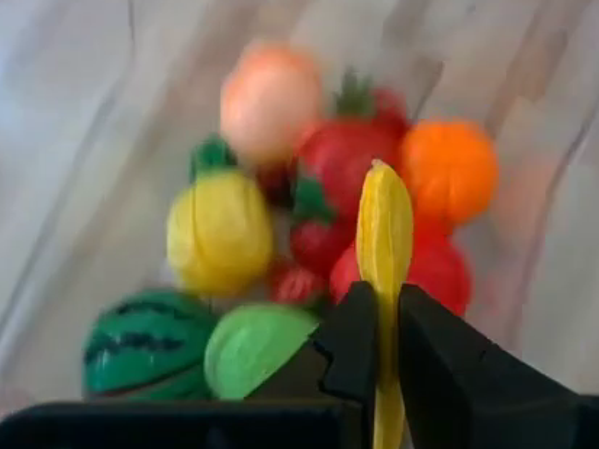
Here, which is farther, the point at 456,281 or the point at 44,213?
the point at 44,213

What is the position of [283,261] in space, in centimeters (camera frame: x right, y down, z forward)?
(-0.7, 1.8, 22.5)

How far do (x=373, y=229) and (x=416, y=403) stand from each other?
0.039 m

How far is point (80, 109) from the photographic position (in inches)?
11.66

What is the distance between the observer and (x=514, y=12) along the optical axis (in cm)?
26.7

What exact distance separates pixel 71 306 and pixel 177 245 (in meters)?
0.097

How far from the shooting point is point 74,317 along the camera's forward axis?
266 mm

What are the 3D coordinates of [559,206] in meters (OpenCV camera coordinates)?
(0.139, -0.010, 0.239)

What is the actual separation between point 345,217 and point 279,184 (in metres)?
0.042

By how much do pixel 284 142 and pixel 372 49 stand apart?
98 millimetres

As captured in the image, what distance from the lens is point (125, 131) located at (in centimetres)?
28.8

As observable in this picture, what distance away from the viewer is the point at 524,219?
24.0 centimetres

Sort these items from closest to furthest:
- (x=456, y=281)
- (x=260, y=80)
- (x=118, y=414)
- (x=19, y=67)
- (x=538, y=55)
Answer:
(x=118, y=414), (x=456, y=281), (x=260, y=80), (x=538, y=55), (x=19, y=67)

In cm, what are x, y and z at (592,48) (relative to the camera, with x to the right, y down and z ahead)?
(16.9, -10.2, 25.5)

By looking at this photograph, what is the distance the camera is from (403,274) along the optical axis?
4.10 inches

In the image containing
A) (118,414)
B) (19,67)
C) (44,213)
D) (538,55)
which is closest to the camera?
(118,414)

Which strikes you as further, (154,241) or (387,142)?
(154,241)

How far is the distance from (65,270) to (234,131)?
12.9cm

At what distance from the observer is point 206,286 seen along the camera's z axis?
8.29 inches

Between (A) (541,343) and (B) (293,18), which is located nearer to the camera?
(A) (541,343)

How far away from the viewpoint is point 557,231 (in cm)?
23.6

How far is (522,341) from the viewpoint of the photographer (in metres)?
0.227

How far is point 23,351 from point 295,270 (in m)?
0.162
